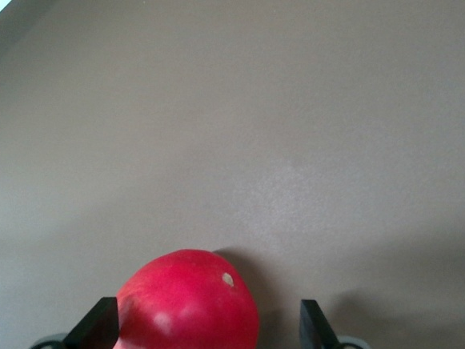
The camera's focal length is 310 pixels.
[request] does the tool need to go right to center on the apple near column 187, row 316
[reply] Nope.
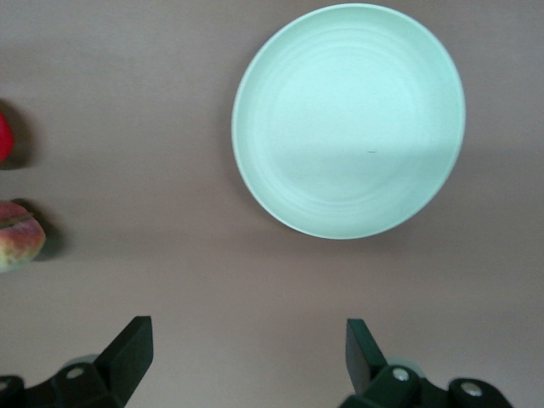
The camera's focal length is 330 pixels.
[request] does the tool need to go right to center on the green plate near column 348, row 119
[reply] Yep.
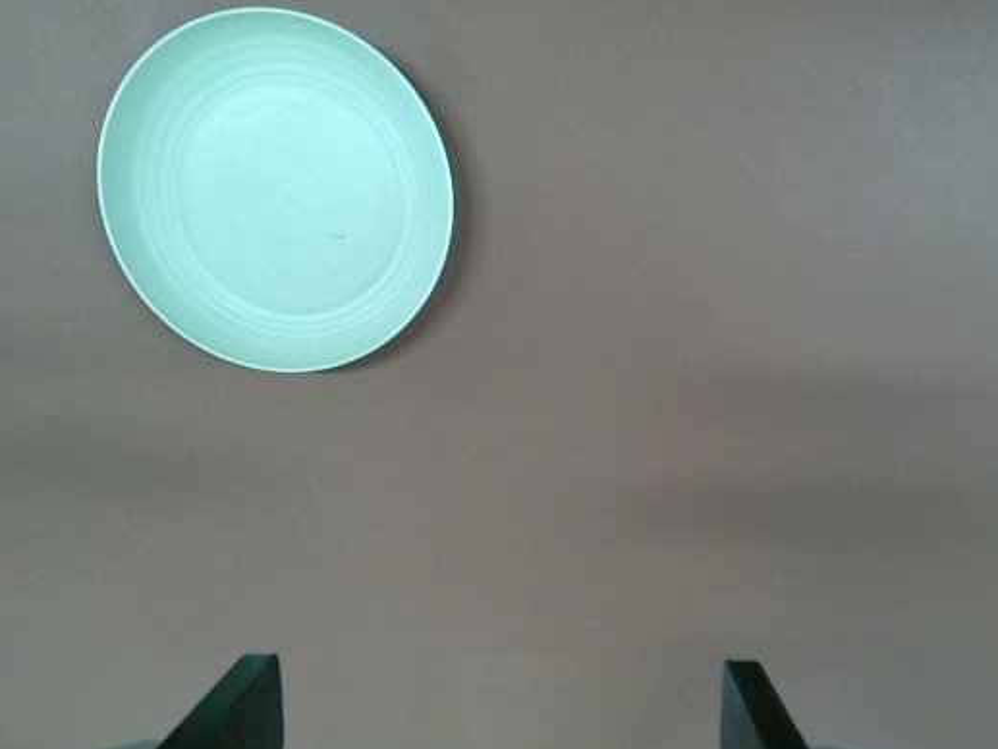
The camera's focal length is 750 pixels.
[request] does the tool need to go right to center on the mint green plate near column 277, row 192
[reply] Nope.
